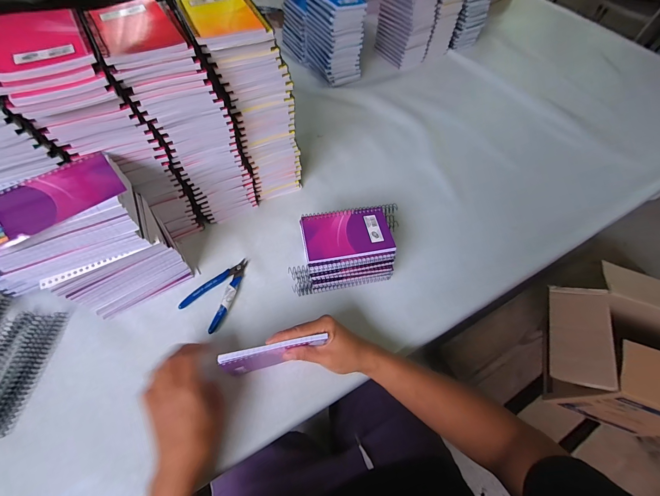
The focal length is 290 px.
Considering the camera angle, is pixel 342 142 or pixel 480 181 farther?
pixel 342 142

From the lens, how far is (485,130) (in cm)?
69.7

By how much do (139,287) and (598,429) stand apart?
1374 millimetres

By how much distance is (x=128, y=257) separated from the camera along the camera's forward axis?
38.2 centimetres

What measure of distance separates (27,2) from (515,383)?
112.96 inches

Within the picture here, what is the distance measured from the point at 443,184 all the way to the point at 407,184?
0.242 ft

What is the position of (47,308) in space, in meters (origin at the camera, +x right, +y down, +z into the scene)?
(-0.416, 0.090, 0.432)

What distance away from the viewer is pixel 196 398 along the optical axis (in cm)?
32.5

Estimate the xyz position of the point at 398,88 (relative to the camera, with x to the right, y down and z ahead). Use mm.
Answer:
(196, -456, 839)

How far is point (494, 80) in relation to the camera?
80.7cm

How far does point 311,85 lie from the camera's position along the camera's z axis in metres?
0.783

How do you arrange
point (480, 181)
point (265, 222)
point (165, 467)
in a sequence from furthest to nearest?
point (480, 181) > point (265, 222) > point (165, 467)

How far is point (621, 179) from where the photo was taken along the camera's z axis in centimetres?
65.3

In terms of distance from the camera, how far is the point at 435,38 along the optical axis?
837 mm

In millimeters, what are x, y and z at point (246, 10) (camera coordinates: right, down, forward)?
(-107, -302, 374)

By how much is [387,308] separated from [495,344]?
32.55 inches

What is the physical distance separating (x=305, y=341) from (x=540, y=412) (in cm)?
104.6

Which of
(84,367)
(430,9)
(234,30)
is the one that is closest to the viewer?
(234,30)

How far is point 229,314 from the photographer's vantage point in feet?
1.453

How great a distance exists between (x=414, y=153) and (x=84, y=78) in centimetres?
55.5

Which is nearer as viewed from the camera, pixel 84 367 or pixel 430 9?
pixel 84 367

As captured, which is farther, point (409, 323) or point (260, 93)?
point (409, 323)

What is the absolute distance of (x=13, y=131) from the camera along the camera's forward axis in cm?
28.2
